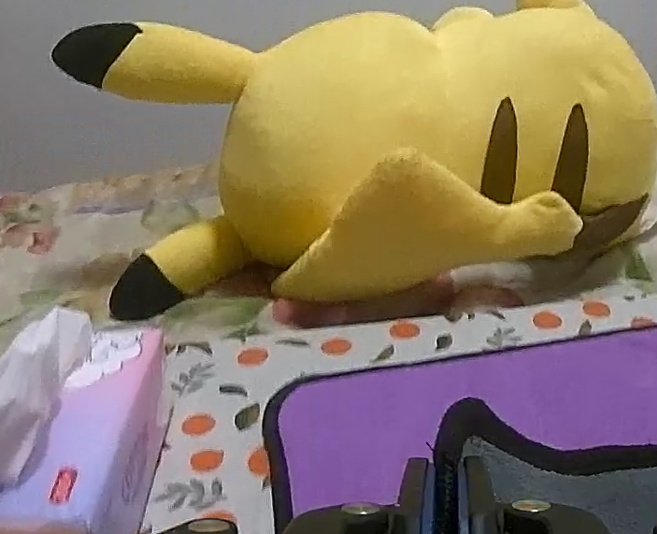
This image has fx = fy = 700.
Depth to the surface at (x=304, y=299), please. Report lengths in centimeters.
around 55.1 cm
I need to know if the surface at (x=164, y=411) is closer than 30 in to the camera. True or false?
true
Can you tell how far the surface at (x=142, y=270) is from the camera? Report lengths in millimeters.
around 579 mm
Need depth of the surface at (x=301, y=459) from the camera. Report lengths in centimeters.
around 35.9 cm
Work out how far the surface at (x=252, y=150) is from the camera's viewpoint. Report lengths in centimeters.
around 53.7 cm
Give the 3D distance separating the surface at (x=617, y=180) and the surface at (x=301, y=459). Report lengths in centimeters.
around 36.0 cm
